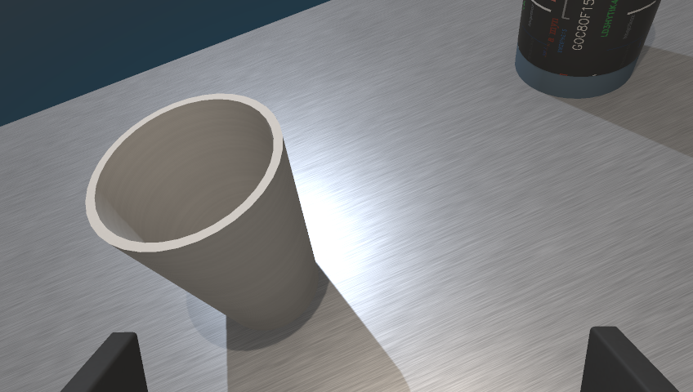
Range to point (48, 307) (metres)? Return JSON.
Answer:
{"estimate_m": 0.225}
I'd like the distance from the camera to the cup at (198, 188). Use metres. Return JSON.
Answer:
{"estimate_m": 0.183}
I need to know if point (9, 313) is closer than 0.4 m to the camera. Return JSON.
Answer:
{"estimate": true}
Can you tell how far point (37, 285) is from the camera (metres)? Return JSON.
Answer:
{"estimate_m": 0.235}
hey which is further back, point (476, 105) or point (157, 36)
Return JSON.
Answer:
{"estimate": "point (157, 36)"}
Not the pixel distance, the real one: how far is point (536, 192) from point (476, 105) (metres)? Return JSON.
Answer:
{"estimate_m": 0.067}
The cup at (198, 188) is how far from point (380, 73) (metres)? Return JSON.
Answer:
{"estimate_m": 0.154}
